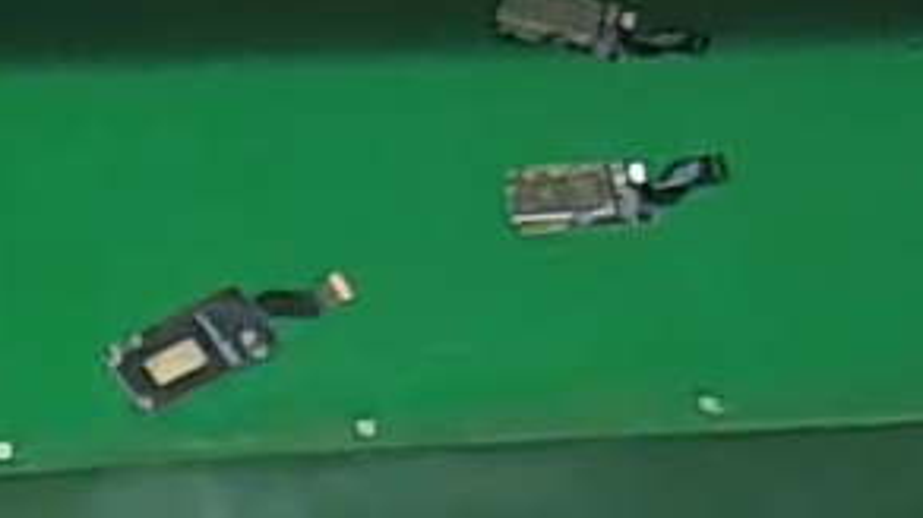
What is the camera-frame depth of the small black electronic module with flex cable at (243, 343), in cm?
44.8
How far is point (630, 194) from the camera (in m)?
0.481
